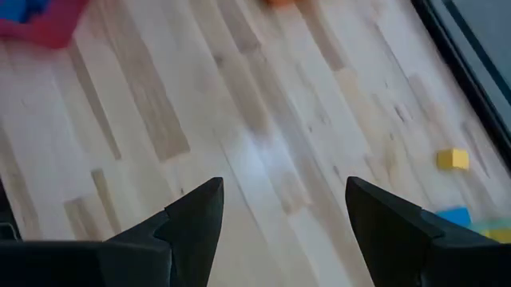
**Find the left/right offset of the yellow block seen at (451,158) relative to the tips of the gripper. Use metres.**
right by 0.297

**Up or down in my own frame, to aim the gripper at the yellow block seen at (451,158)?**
down

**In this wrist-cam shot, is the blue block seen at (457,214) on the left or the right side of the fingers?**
right

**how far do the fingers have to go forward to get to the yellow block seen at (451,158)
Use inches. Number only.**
11.0

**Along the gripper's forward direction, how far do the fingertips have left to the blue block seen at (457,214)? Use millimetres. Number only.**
245

